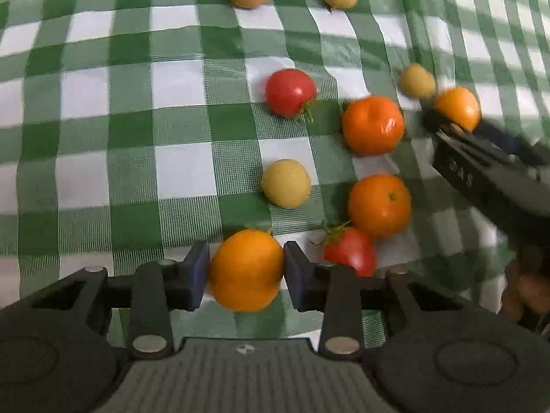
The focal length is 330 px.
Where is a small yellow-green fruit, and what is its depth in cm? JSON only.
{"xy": [284, 179], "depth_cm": 16.9}
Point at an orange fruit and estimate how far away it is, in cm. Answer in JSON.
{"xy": [247, 263], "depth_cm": 12.6}
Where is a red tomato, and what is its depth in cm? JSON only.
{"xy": [291, 88], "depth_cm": 18.3}
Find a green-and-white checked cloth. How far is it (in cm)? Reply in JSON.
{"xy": [89, 116], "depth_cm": 17.8}
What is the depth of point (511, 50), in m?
0.25
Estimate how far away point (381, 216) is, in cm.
16.3
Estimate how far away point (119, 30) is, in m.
0.20
